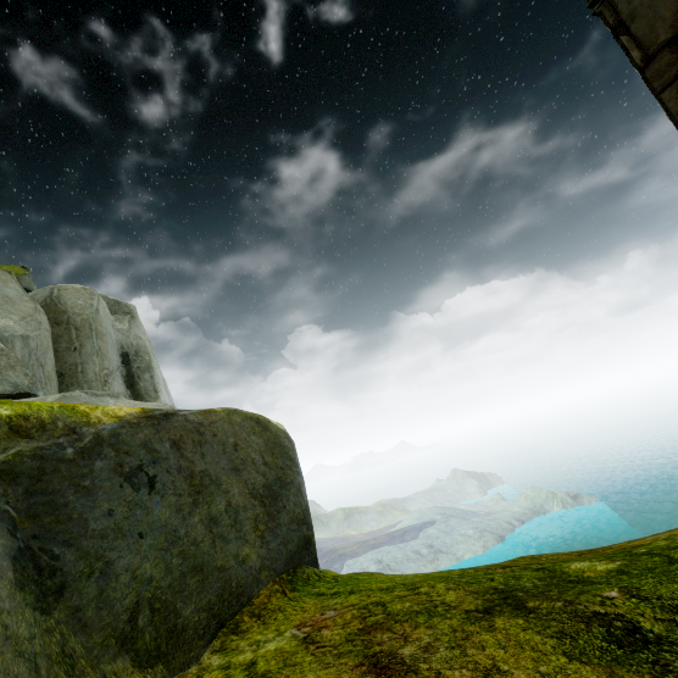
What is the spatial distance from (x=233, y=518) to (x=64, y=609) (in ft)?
2.71

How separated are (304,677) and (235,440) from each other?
1.39 metres

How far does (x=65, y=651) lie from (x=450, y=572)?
6.22 ft

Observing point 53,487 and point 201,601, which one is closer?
point 53,487

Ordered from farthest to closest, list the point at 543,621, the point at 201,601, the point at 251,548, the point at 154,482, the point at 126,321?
the point at 126,321 > the point at 251,548 > the point at 154,482 > the point at 201,601 > the point at 543,621

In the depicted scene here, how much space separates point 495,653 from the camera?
1195 millimetres

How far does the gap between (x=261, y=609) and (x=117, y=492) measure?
2.76 feet

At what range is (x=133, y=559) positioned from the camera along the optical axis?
155 centimetres

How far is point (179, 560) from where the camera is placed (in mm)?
1684

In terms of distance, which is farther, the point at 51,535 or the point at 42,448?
the point at 42,448

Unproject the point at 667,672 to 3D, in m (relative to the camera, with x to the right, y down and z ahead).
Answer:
(0.85, 0.87, 1.04)

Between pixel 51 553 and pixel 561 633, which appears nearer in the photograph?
pixel 561 633

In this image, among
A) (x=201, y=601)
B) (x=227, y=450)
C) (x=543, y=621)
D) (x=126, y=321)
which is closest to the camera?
(x=543, y=621)

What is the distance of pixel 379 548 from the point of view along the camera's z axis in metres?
54.9

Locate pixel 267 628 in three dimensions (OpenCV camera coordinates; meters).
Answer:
(-0.31, 1.23, 1.63)

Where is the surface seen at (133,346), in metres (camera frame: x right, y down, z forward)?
(-7.87, 0.32, 14.60)

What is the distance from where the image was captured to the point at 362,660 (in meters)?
1.25

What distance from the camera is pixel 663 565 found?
5.85 ft

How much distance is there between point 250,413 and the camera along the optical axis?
2.76m

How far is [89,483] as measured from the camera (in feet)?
5.24

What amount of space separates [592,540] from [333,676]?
7139 centimetres

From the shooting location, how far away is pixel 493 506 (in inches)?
2834

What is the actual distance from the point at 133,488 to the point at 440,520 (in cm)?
6808
